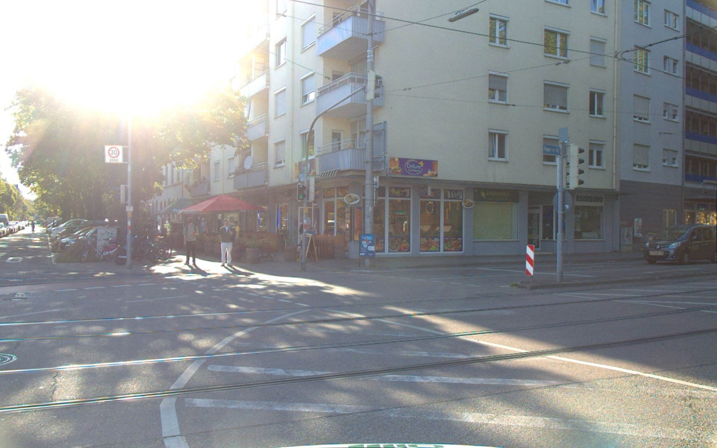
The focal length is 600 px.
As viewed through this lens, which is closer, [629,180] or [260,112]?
[629,180]

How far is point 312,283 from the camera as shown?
16.8 meters

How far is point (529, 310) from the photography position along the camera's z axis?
11.4 metres

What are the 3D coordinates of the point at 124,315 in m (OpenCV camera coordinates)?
(-4.24, 1.60, 10.67)

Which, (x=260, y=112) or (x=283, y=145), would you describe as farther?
(x=260, y=112)

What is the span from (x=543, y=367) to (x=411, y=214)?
20.9 metres

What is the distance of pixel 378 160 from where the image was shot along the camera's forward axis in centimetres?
2386

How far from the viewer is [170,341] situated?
8241mm

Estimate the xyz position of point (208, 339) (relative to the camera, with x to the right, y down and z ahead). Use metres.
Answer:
(-2.16, 1.57, 8.37)

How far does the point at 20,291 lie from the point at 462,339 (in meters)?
11.7

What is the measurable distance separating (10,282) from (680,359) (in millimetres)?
17164

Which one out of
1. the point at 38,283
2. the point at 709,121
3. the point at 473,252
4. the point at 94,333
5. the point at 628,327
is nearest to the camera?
the point at 94,333

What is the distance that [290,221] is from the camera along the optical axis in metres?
32.4

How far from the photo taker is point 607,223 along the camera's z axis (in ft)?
111

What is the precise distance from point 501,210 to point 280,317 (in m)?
22.5

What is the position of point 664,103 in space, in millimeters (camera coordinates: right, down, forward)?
(18780, -6954, 37709)

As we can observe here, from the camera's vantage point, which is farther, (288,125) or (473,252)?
(288,125)

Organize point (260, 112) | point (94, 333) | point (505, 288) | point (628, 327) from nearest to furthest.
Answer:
point (94, 333) → point (628, 327) → point (505, 288) → point (260, 112)

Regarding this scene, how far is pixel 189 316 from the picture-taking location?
10441 mm

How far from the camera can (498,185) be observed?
2815cm

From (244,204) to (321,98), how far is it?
9.14 meters

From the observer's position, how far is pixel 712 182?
38631 mm

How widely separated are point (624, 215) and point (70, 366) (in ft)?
110
